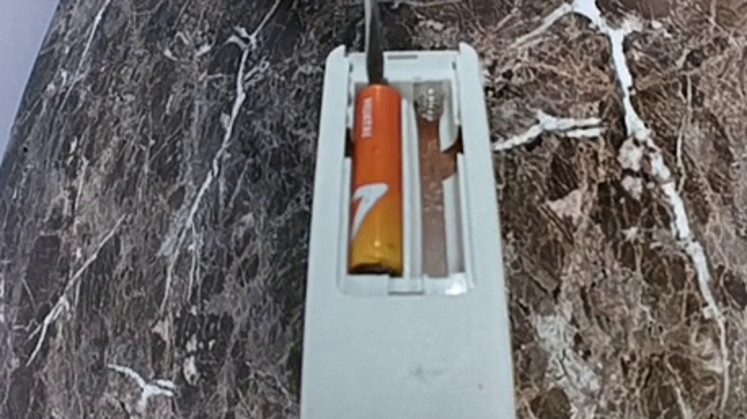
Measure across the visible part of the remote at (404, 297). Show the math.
True size: about 3.4 cm
Edge pixels: (307, 297), (506, 297)
Size in pixels = 506 - 307 = 199 px
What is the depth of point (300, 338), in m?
0.27
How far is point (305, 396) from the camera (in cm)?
8.4
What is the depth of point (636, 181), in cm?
21.9
